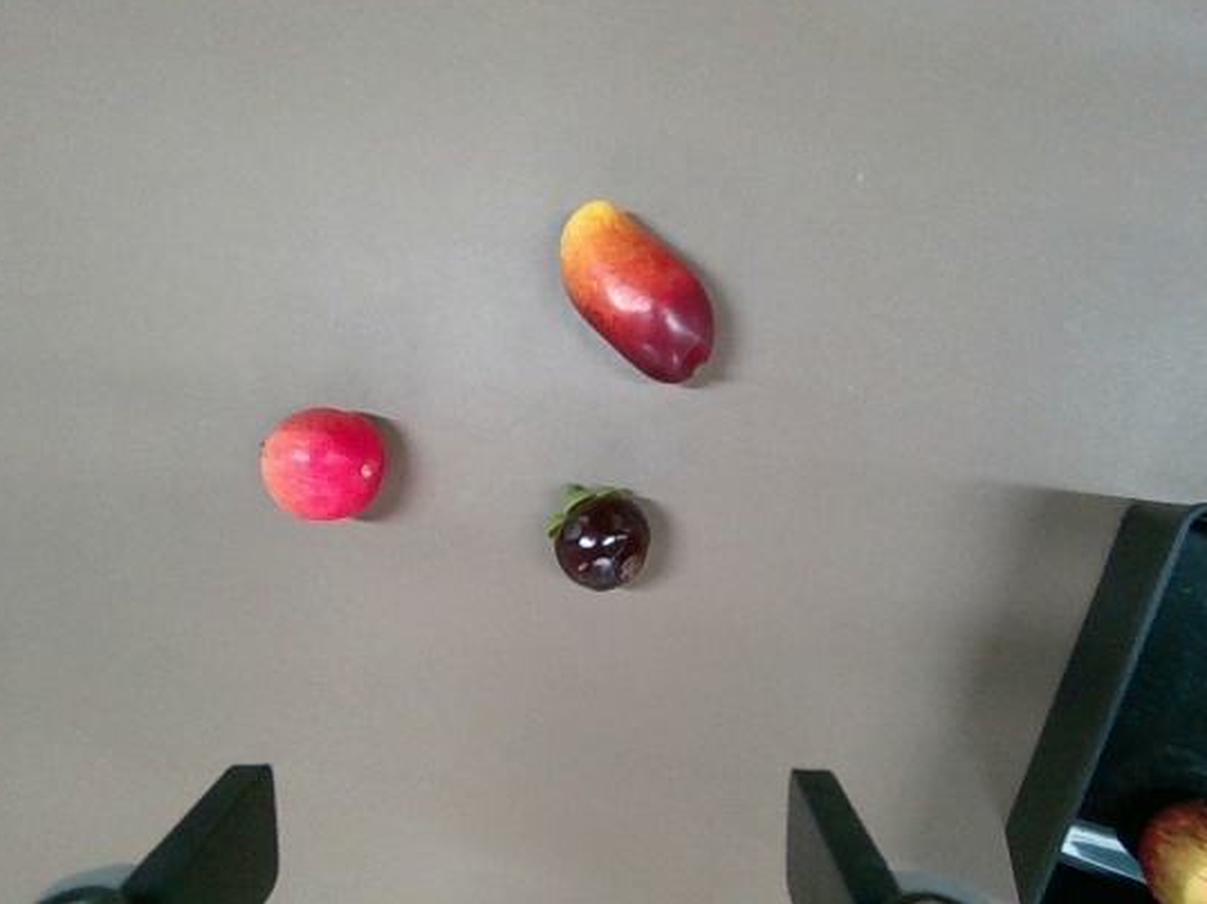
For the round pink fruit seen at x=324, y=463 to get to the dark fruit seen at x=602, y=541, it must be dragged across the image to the right.
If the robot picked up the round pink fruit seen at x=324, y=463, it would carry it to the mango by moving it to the right in the frame.
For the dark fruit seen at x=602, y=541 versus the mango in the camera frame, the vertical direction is down.
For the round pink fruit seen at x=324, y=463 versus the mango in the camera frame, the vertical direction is down.
